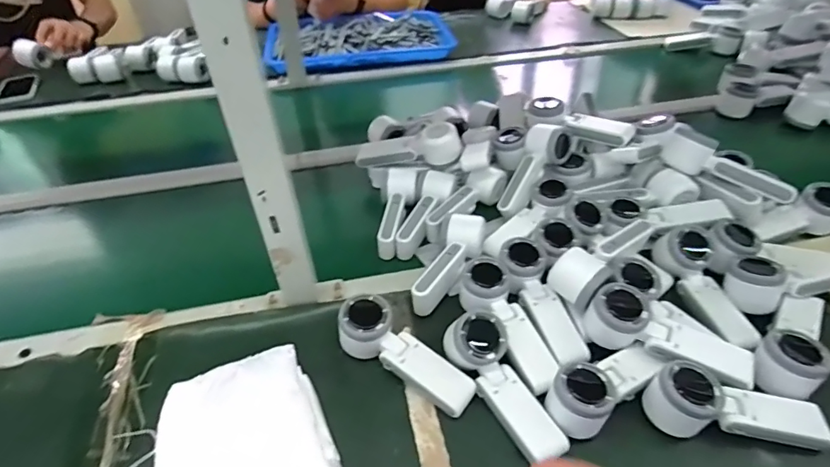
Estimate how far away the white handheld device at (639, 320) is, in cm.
50.4
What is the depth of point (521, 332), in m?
0.525
